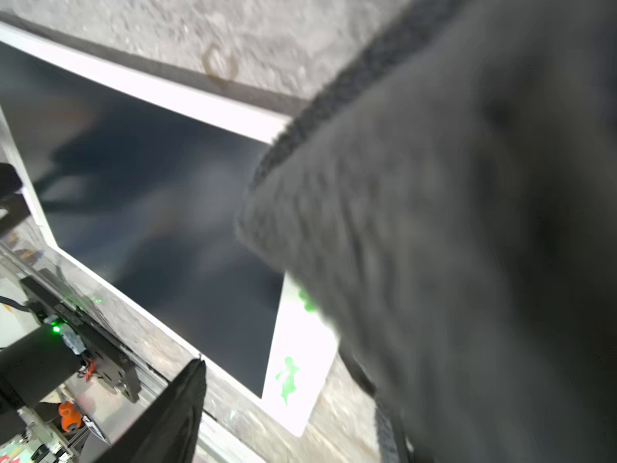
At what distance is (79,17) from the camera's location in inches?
3.81

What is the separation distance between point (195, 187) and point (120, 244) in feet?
0.286

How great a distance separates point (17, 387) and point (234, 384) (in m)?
0.244

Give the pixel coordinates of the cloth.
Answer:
[460, 240]

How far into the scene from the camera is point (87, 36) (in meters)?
0.098

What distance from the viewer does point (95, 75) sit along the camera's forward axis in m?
0.103

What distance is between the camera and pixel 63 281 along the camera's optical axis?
252 millimetres

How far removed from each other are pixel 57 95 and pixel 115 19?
2.30 inches

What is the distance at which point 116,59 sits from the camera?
0.097 metres

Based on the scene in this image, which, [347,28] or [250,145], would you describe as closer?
[347,28]

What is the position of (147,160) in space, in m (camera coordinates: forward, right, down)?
(0.109, -0.069, -0.028)

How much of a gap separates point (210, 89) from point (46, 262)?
0.941 feet

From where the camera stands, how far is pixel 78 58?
103mm

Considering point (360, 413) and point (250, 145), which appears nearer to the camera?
point (250, 145)

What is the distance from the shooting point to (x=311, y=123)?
7.4cm

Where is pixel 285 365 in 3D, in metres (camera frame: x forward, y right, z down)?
(0.131, -0.012, 0.063)

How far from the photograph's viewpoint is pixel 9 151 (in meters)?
0.169

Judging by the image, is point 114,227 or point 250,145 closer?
point 250,145
